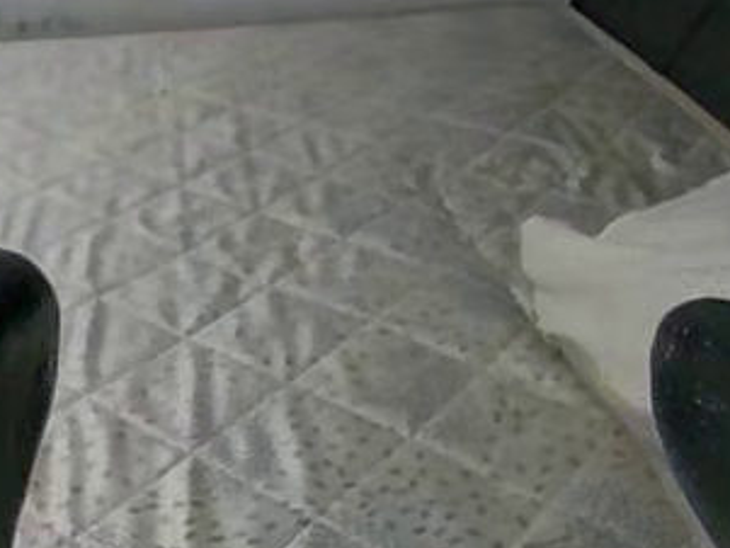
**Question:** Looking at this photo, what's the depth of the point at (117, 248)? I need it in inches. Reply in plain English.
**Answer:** Roughly 33.0in.

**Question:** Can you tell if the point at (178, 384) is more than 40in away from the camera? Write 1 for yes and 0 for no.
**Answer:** 0

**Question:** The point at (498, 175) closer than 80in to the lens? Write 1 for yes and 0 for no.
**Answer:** 1

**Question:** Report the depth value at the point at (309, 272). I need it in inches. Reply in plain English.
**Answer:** Roughly 31.9in from the viewpoint.

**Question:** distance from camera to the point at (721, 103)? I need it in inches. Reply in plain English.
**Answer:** It's roughly 41.1in from the lens.

